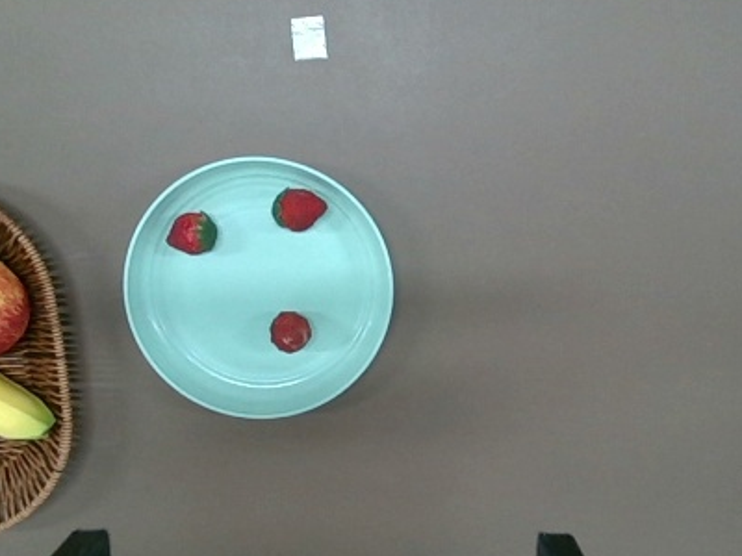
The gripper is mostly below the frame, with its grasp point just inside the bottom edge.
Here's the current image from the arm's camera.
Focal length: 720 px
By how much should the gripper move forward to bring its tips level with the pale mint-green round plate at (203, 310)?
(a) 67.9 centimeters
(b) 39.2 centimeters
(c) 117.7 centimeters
b
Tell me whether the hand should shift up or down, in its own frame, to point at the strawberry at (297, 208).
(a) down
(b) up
b
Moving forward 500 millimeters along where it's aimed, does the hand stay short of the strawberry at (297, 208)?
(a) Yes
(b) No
b
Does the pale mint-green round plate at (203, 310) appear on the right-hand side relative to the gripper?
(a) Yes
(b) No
b
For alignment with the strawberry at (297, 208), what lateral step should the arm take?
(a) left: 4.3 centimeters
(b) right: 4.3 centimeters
a
